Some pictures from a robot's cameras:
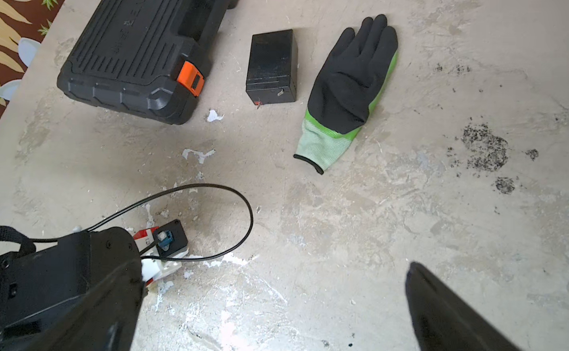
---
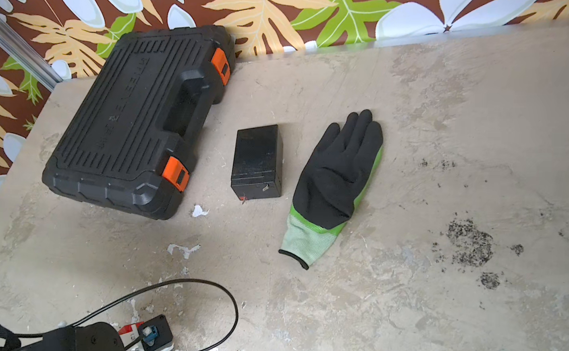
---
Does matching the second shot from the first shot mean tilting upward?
Yes.
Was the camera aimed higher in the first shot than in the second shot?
No.
